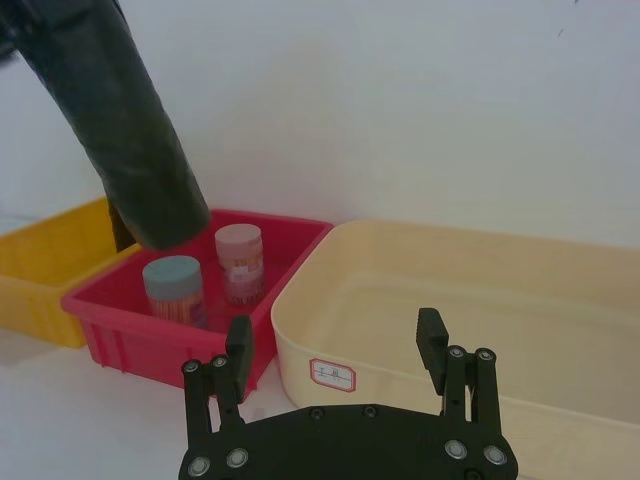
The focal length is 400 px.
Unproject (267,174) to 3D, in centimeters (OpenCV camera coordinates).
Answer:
(-6.3, -8.4, 49.9)

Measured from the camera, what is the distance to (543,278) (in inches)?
16.59

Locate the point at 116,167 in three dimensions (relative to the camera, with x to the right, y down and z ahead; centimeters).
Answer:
(-10.4, -3.8, 20.2)

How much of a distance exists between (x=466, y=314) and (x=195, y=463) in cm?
37.0

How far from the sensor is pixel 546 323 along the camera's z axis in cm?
39.9

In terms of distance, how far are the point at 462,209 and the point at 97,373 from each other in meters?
0.402

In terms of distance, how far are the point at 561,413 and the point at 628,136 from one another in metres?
0.286

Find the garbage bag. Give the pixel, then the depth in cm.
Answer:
(131, 131), 19.5 cm

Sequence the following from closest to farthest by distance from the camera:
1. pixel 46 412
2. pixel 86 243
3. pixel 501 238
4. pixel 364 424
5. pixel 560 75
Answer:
1. pixel 364 424
2. pixel 46 412
3. pixel 560 75
4. pixel 501 238
5. pixel 86 243

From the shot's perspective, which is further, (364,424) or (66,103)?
(66,103)

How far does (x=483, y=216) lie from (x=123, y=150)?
366 mm

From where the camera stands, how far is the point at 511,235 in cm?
41.8

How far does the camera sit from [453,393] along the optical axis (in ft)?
0.433

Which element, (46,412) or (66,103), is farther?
(46,412)

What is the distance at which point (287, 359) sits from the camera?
278 millimetres

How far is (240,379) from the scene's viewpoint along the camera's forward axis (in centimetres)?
14.7

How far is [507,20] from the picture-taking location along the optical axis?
1.156 feet

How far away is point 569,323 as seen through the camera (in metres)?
0.398
